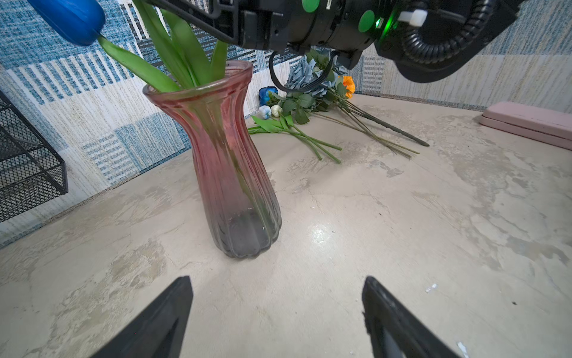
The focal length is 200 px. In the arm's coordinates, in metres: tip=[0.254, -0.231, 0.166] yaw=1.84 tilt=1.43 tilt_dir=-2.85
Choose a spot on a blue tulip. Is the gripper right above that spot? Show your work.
Blue tulip: at (76, 18)
Spot straight below the gripper: below the image
Gap right in the image ≈ -0.113 m
Gap up in the image ≈ 0.119 m
Image right, in the arm's axes = (cos(yaw), sin(yaw)) = (cos(1.84), sin(1.84)) = (-0.266, 0.964)
Image up, in the arm's axes = (-sin(yaw), cos(yaw)) = (-0.964, -0.266)
Move = gap right × image right + gap up × image up = -0.113 × (-0.266, 0.964) + 0.119 × (-0.964, -0.266) = (-0.085, -0.141) m
Goal = tip + move = (0.254, -0.231) + (-0.085, -0.141) = (0.169, -0.372) m
Length of the move = √((-0.085)² + (-0.141)²) = 0.165 m
Lined up (within 0.02 m)? 0.165 ≥ 0.02, so no
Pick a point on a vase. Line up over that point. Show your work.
Vase: at (235, 187)
Spot straight below the gripper: below the image
Gap right in the image ≈ -0.047 m
Gap up in the image ≈ 0.125 m
Image right, in the arm's axes = (cos(yaw), sin(yaw)) = (cos(1.84), sin(1.84)) = (-0.266, 0.964)
Image up, in the arm's axes = (-sin(yaw), cos(yaw)) = (-0.964, -0.266)
Move = gap right × image right + gap up × image up = -0.047 × (-0.266, 0.964) + 0.125 × (-0.964, -0.266) = (-0.108, -0.079) m
Goal = tip + move = (0.254, -0.231) + (-0.108, -0.079) = (0.146, -0.310) m
Length of the move = √((-0.108)² + (-0.079)²) = 0.134 m
Lined up before moving (within 0.02 m)? 0.134 ≥ 0.02, so no
